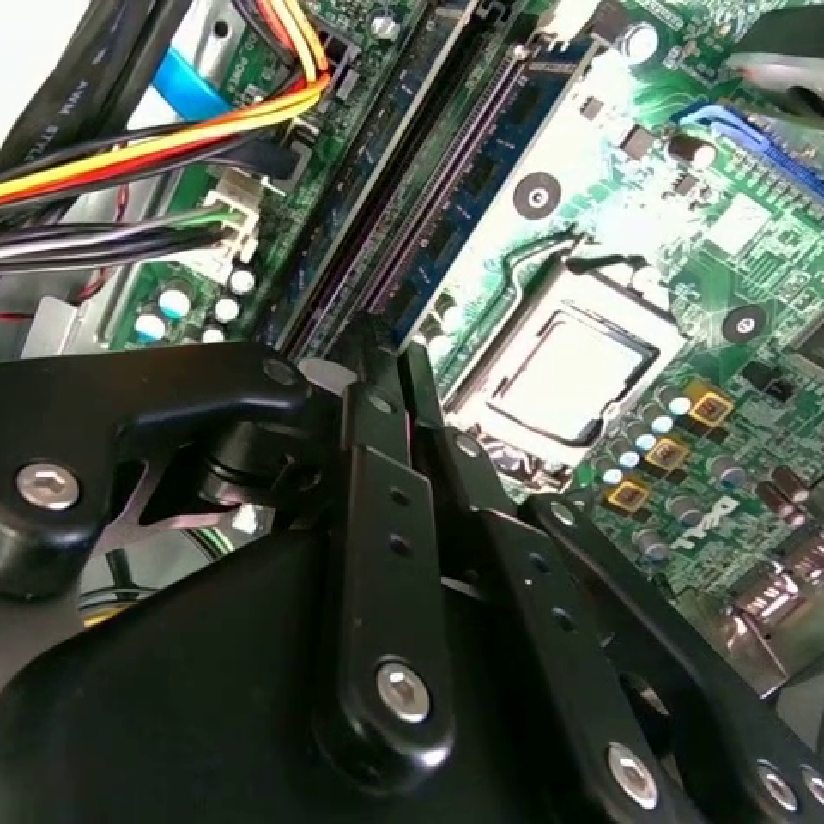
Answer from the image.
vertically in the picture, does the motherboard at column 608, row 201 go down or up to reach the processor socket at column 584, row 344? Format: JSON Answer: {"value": "down"}
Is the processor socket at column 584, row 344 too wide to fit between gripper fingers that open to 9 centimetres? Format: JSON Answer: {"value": false}
